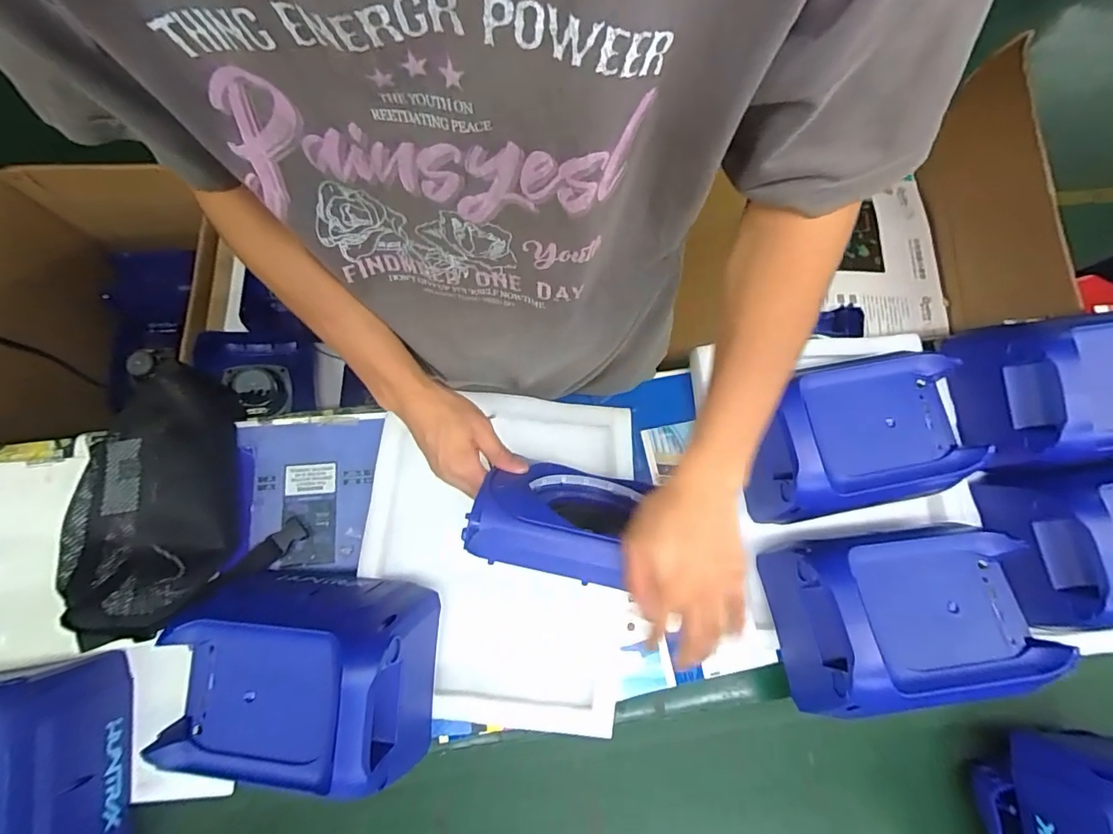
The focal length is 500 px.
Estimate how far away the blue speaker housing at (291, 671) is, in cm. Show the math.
Endpoints: (157, 641), (437, 641)
Physical span ~ 25.8 cm
Span in pixels = 437 - 157 = 280 px
Distance = focal length * physical span / span in pixels = 500 * 25.8 / 280 = 46.1 cm
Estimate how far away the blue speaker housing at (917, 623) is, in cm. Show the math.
Endpoints: (789, 692), (1077, 651)
Physical span ~ 28.7 cm
Span in pixels = sqrt((1077 - 789)**2 + (692 - 651)**2) = 291 px
Distance = focal length * physical span / span in pixels = 500 * 28.7 / 291 = 49.3 cm
